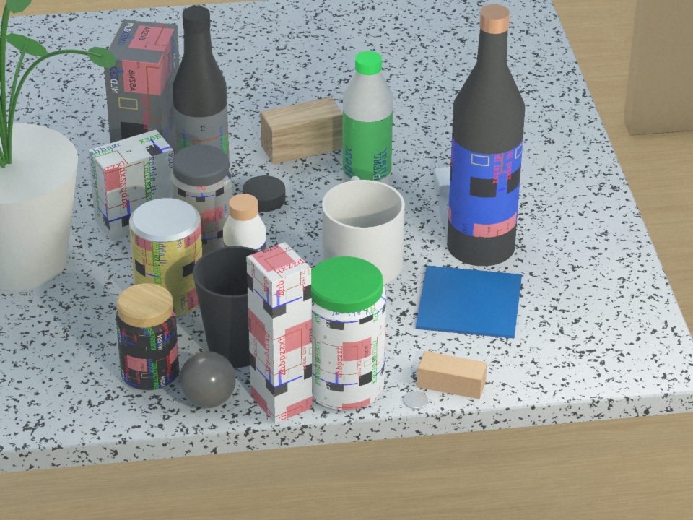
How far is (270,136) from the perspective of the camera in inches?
91.41

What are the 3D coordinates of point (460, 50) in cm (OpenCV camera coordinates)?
(14.5, -26.7, 254.0)

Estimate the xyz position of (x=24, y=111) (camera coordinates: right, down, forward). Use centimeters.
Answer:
(-39.1, -18.0, 242.6)

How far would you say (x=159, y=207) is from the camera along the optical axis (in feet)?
6.86

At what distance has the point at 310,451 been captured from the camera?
2.96m

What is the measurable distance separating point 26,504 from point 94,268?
0.78 m

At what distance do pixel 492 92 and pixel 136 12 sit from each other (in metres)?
0.70

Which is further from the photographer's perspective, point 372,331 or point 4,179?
point 4,179

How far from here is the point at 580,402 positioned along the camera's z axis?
2.02 meters

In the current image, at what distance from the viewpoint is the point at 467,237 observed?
2174mm

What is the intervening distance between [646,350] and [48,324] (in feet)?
2.07

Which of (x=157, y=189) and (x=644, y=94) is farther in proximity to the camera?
(x=644, y=94)

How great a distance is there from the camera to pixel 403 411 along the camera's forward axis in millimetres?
2007

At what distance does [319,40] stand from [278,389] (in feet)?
2.37

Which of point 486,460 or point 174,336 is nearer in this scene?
point 174,336

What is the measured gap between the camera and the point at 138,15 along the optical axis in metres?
2.60

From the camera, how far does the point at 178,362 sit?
2.04 metres
